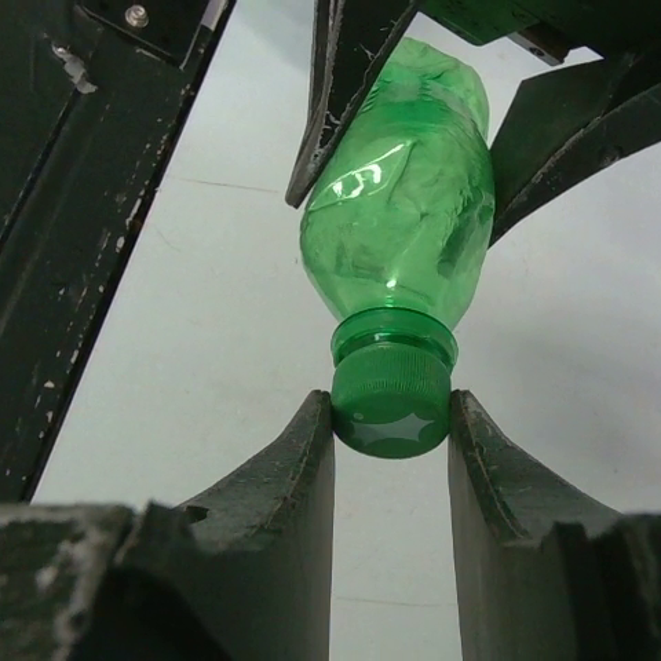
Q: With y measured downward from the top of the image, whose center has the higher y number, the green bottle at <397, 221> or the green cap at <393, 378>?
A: The green cap
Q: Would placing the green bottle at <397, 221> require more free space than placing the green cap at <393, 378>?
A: Yes
